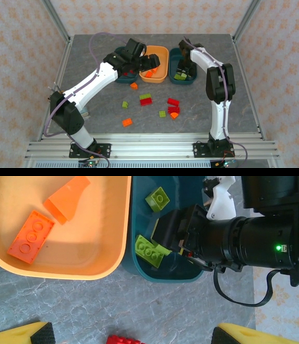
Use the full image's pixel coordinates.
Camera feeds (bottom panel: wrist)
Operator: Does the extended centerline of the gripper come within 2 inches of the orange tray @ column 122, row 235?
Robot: yep
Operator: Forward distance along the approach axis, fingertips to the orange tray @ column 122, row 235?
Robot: 192 millimetres ahead.
